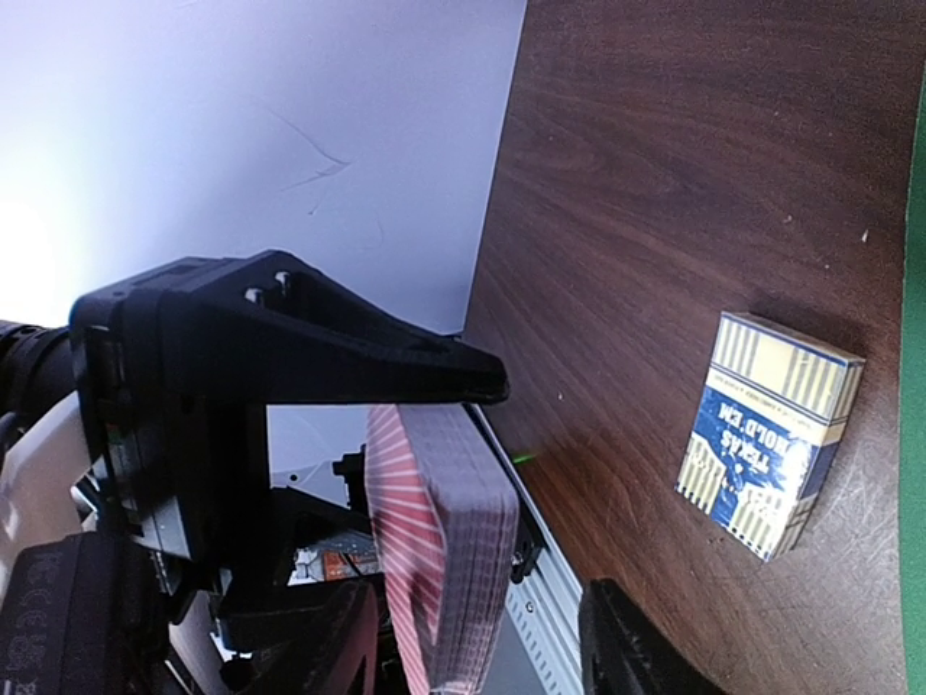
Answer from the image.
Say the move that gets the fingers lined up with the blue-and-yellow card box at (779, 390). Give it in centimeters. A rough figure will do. right 12 centimetres, up 0 centimetres
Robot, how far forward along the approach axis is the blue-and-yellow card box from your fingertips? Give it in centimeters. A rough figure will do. about 8 centimetres
